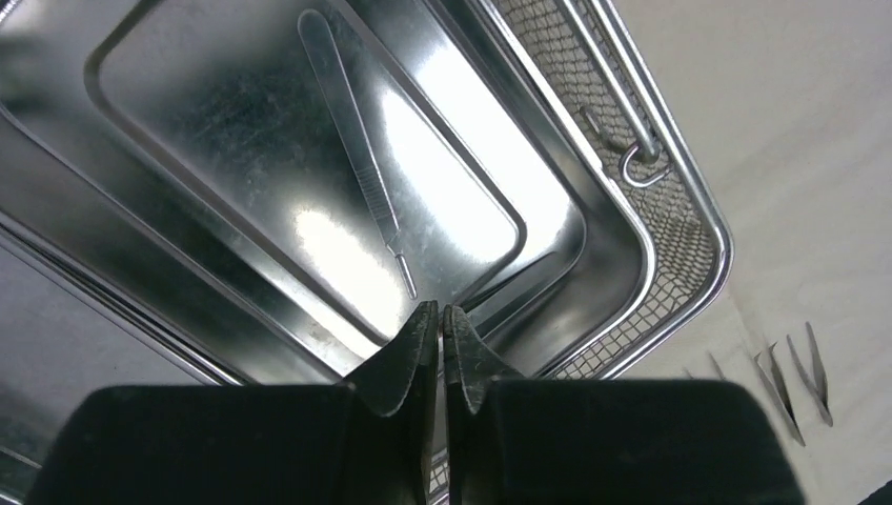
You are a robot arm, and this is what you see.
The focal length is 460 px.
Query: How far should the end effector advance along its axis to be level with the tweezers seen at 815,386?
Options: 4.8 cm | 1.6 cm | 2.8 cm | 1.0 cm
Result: 4.8 cm
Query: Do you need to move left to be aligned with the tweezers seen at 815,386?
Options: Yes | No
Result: No
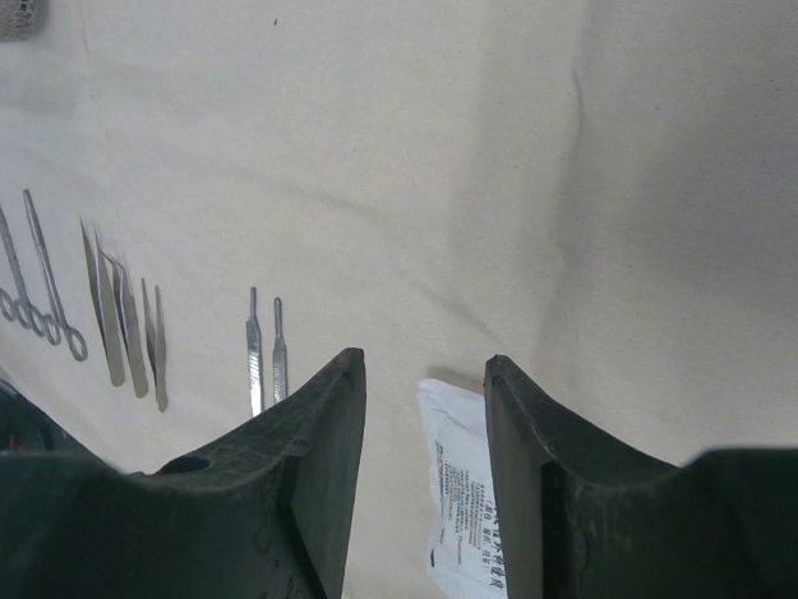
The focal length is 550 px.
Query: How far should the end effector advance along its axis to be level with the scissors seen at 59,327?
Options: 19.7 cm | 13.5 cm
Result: 19.7 cm
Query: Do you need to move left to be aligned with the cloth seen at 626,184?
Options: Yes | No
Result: No
